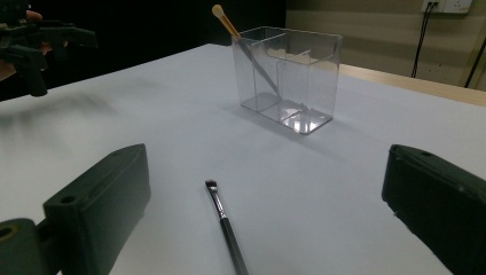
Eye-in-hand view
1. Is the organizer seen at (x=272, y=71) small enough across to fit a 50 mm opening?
No.
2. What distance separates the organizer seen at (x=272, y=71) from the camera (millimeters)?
It's roughly 284 mm from the lens.
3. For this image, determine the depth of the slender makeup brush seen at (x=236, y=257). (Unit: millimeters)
Its depth is about 173 mm.
